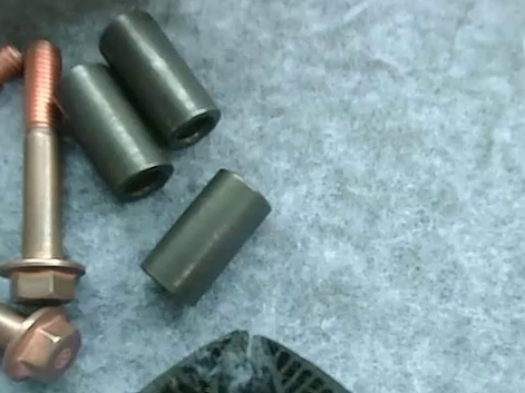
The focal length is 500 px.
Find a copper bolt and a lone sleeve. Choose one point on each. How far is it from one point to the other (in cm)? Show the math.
Copper bolt: pixel (41, 172), depth ≈ 13.4 cm
Lone sleeve: pixel (207, 234), depth ≈ 12.5 cm
Difference across the image ≈ 4.8 cm
Depth difference = 13.4 - 12.5 = 0.9 cm
Straight-line distance = √(difference across the image² + depth difference²) = √(4.8² + 0.9²) = 4.9 cm
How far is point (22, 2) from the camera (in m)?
0.150
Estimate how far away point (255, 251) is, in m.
0.141
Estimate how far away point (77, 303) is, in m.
0.137
